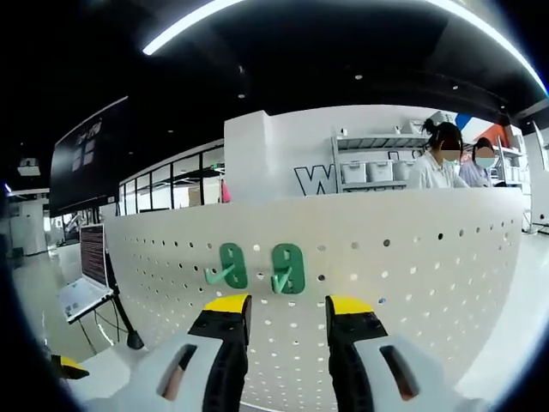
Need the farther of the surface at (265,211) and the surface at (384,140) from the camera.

surface at (384,140)

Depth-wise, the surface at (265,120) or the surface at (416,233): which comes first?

surface at (416,233)

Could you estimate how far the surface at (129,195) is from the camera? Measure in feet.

13.3

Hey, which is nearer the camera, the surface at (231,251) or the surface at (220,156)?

surface at (231,251)

